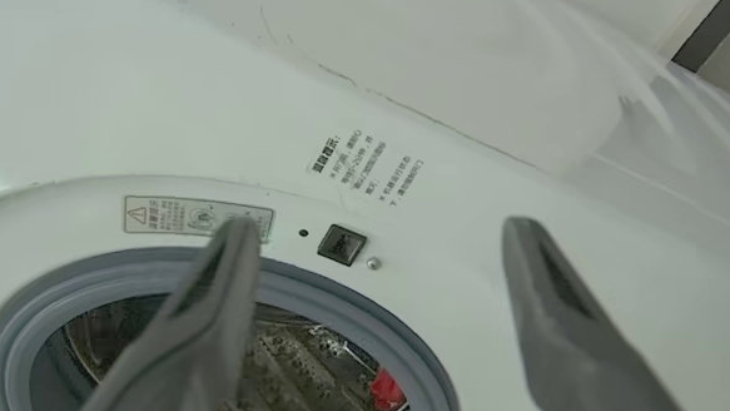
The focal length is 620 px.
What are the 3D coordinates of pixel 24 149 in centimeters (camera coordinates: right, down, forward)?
(-16.6, -2.7, 30.1)

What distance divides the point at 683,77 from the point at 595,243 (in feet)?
1.80

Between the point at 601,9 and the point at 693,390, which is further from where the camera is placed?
the point at 601,9

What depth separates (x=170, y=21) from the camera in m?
0.26

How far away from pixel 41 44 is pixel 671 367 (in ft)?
1.26

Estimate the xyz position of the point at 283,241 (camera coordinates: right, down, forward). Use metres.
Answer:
(-0.046, 0.020, 0.353)

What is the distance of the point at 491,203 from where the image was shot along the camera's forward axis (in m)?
0.31

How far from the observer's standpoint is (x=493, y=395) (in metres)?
0.42

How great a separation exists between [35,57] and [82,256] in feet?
0.44

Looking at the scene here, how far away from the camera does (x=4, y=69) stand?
0.28 meters

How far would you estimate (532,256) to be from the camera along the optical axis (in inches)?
4.03

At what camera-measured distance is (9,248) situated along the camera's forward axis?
361 millimetres

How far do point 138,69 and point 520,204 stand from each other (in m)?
0.19

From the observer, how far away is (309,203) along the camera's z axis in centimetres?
33.5

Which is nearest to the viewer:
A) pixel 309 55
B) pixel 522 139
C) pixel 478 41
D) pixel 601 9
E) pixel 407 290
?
pixel 309 55

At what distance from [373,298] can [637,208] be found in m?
0.16

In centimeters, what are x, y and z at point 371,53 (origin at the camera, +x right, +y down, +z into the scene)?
(0.3, -7.7, 30.9)

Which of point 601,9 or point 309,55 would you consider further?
point 601,9

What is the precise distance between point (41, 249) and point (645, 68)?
0.62 metres

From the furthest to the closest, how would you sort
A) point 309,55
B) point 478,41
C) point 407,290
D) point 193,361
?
point 478,41
point 407,290
point 309,55
point 193,361

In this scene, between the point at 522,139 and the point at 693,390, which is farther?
the point at 693,390

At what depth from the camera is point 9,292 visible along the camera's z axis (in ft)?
1.26

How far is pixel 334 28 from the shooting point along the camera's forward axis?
312 mm
